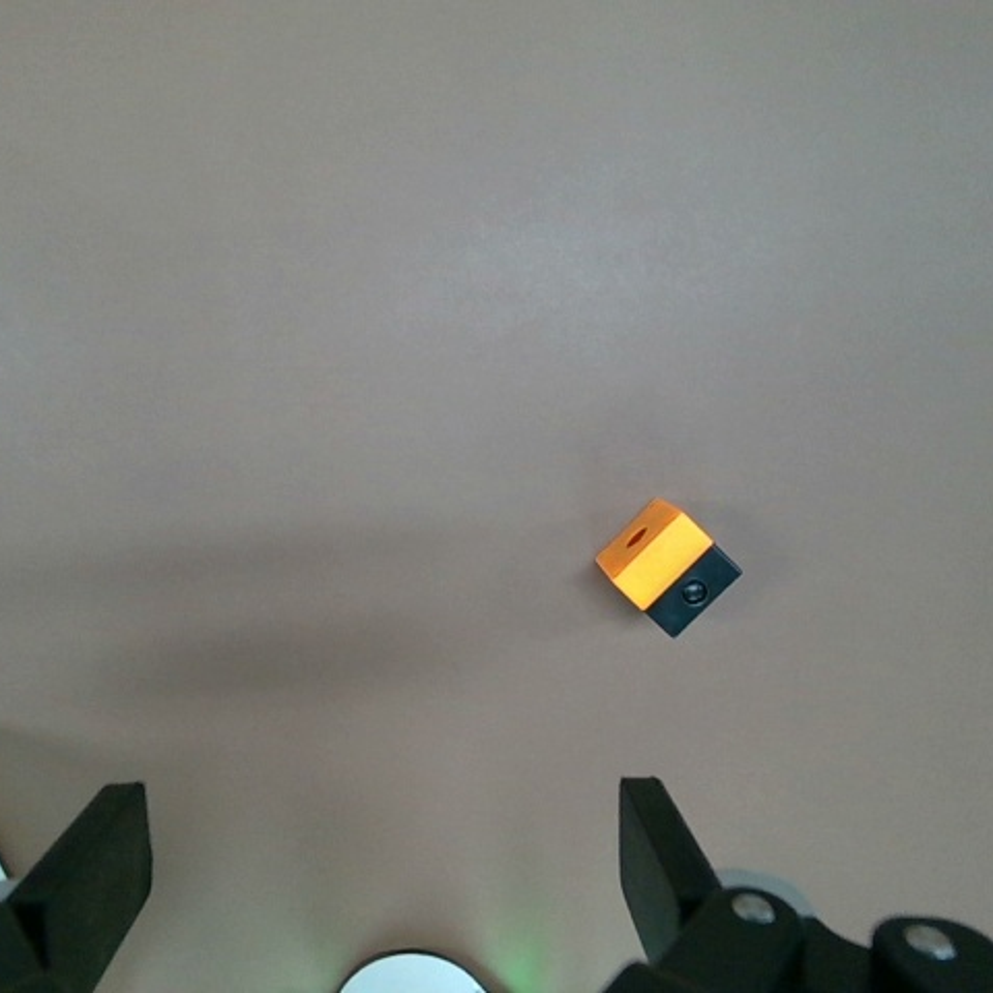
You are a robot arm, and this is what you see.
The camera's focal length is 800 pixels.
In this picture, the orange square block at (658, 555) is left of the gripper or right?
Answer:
right
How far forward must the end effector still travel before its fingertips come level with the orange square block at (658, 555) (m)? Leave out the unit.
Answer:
0.409
